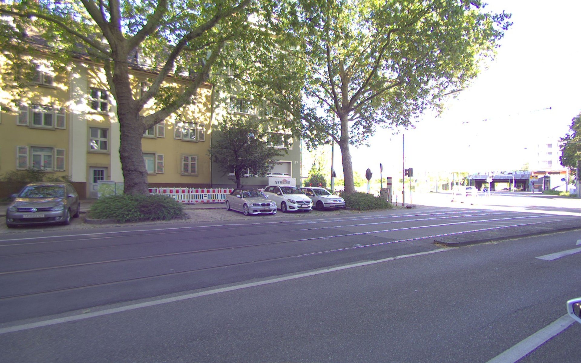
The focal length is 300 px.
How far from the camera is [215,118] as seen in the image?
2750 cm

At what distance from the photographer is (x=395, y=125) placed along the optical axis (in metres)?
29.5

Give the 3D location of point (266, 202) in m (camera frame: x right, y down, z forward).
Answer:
(-1.36, 0.95, 15.55)

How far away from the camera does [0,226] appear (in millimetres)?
10319

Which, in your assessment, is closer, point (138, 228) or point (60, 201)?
point (138, 228)

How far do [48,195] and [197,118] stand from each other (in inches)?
673

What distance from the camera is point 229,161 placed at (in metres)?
25.3

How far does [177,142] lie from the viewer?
26.1m

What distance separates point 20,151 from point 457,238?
26.5 metres

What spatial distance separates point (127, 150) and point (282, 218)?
25.2ft

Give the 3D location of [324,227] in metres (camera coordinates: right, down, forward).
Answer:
(1.04, 1.38, 9.67)

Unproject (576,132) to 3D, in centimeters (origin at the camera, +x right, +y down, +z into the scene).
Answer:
(4270, -736, 4484)

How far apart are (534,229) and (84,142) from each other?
26.9m

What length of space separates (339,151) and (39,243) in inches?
733

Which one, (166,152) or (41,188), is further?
(166,152)

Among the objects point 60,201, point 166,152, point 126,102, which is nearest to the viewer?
point 60,201

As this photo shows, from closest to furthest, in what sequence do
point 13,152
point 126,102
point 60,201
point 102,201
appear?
1. point 60,201
2. point 102,201
3. point 126,102
4. point 13,152

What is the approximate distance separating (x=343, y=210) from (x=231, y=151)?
460 inches

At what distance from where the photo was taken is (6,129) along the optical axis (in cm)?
2012

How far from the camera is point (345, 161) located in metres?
22.2

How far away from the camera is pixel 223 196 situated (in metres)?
21.8

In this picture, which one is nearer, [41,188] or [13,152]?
[41,188]

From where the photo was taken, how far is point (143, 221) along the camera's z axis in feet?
39.9
